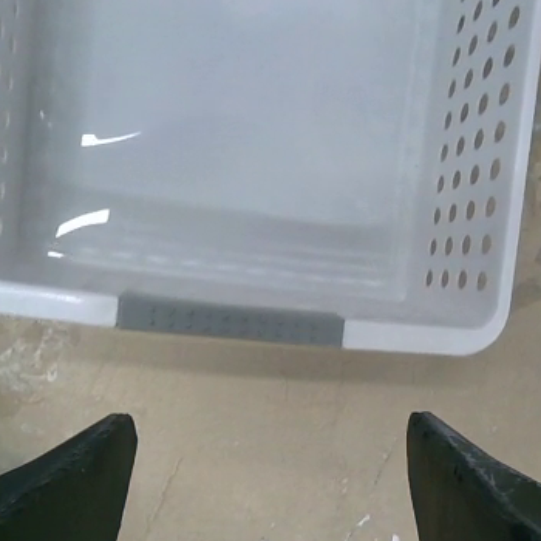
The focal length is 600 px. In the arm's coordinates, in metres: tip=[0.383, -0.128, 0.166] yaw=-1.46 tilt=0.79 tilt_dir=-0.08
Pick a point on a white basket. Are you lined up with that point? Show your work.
White basket: pixel (238, 142)
Where the gripper would land, going straight down: (225, 359)
Gap right in the image ~ 0.006 m
Gap up in the image ~ 0.103 m
Image right, in the arm's axes = (cos(yaw), sin(yaw)) = (cos(-1.46), sin(-1.46)) = (0.111, -0.994)
Image up, in the arm's axes = (-sin(yaw), cos(yaw)) = (0.994, 0.111)
Move = gap right * image right + gap up * image up = 0.006 * (0.111, -0.994) + 0.103 * (0.994, 0.111) = (0.103, 0.005) m
Goal = tip + move = (0.383, -0.128) + (0.103, 0.005) = (0.486, -0.123) m
Distance to move = sqrt(0.103**2 + 0.005**2) = 0.103 m
Lined up (within 0.02 m)? 0.103 >= 0.02, so no
